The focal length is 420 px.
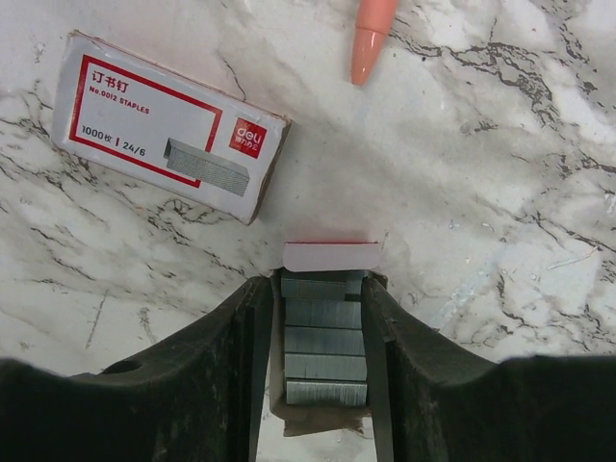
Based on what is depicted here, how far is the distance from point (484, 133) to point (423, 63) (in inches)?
1.28

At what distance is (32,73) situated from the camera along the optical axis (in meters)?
0.145

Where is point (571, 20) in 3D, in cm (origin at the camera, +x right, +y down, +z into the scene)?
(8.5, -6.8, 12.9)

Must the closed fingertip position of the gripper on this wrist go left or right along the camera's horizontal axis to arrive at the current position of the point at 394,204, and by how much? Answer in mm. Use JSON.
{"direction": "right", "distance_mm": 29}

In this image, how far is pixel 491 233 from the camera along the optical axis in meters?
0.156

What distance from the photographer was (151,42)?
5.48 inches

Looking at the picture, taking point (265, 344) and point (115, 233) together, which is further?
point (115, 233)

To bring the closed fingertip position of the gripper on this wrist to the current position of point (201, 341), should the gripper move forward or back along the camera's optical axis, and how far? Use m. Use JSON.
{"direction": "back", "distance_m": 0.060}

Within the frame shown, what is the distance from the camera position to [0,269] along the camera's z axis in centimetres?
17.2

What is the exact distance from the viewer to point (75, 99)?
13.0cm

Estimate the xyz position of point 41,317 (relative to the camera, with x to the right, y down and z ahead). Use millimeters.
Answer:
(-111, 36, 179)

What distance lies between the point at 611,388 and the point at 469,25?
13.0cm

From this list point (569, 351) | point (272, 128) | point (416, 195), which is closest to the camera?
point (272, 128)

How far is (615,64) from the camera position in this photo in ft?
0.435

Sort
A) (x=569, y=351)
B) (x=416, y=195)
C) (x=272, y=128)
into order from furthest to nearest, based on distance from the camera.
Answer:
(x=569, y=351) > (x=416, y=195) > (x=272, y=128)

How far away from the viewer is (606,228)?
0.152 meters

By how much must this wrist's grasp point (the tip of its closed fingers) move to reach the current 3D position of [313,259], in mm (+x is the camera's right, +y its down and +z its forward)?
(-1, -10, 1)

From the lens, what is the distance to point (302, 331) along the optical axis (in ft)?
0.542

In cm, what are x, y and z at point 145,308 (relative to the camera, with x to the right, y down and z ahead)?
(-6.7, 3.2, 17.5)

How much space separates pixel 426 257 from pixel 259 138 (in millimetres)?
78

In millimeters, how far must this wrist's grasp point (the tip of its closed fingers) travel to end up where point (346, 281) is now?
15

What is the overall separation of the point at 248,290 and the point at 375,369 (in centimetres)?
4.7

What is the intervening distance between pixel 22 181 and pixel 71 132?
42mm

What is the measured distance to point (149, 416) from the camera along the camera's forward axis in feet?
0.174

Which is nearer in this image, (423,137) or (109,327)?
(423,137)

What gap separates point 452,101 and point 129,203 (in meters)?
0.122
